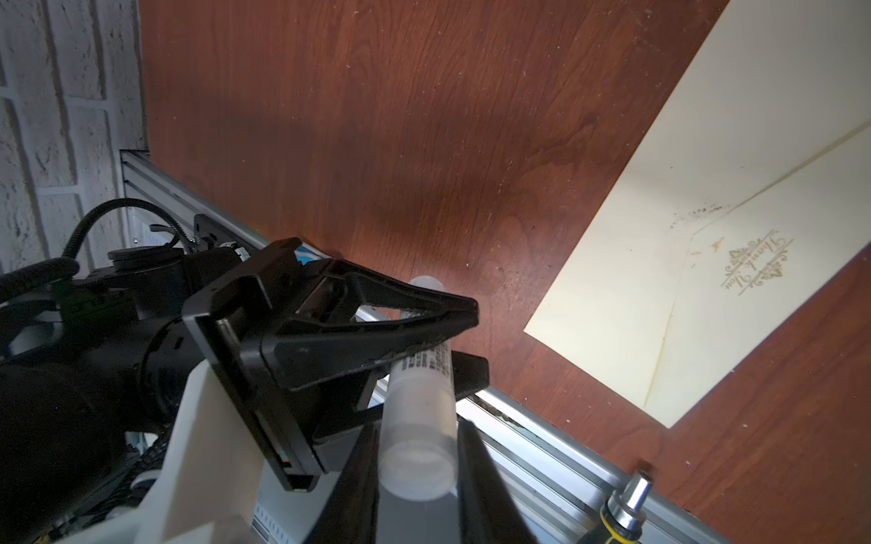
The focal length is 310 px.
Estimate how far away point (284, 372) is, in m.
0.11
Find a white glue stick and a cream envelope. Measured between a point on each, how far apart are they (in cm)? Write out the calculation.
White glue stick: pixel (418, 422), depth ≈ 8.9 cm
Cream envelope: pixel (763, 118), depth ≈ 15.7 cm
Offset across the image ≈ 21.1 cm
Depth offset = 15.7 - 8.9 = 6.8 cm
Total distance = √(offset across the image² + depth offset²) = √(21.1² + 6.8²) = 22.2 cm
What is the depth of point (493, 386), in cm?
27.2
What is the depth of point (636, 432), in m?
0.22
